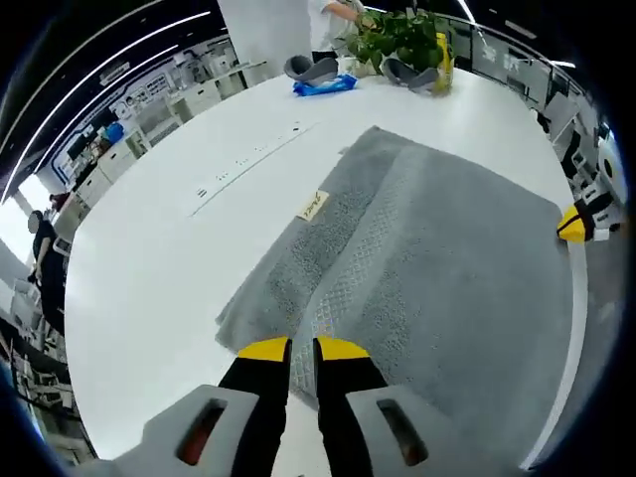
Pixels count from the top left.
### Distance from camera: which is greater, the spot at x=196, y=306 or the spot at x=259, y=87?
the spot at x=259, y=87

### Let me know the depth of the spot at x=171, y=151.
approx. 46.8 cm

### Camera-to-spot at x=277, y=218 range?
approx. 23.1 cm

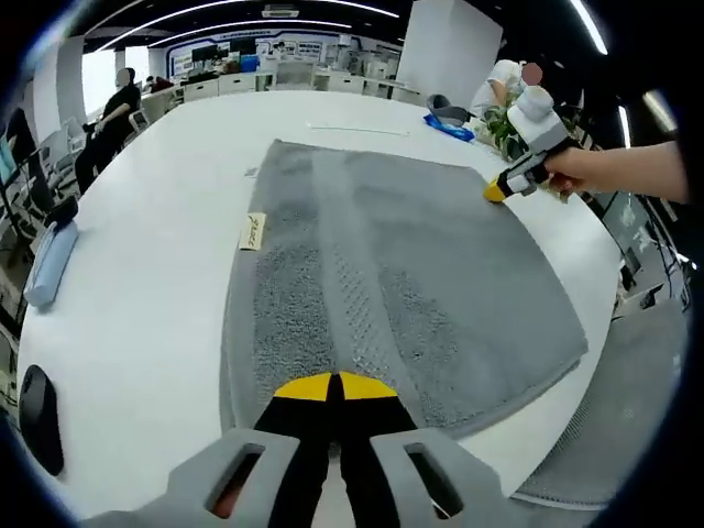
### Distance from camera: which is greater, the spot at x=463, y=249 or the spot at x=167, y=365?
the spot at x=463, y=249

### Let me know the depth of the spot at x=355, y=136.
approx. 38.9 cm

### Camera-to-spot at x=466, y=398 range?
approx. 11.1 cm

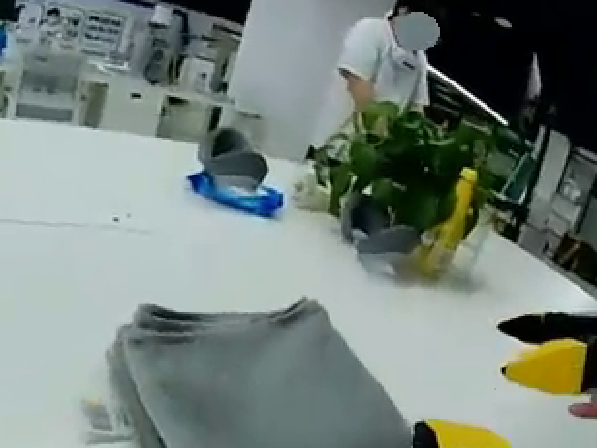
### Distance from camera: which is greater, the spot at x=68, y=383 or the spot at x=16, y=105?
the spot at x=16, y=105

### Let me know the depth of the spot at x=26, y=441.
approx. 17.6 cm

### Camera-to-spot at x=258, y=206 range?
approx. 72.7 cm

